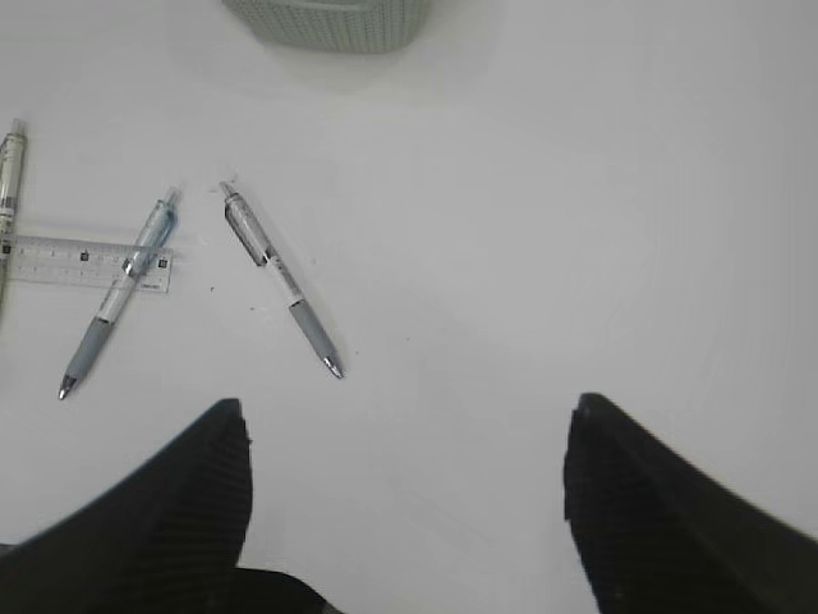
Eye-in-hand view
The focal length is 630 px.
left or right from the gripper to the grey pen seen at (239,216) ... Left
hand lateral shift for the blue-grey pen seen at (160,223) ... 0.15m to the left
gripper approach offset of the grey pen seen at (239,216) ... 0.29m
tool tip to the blue-grey pen seen at (160,223) along axis ... 0.29m
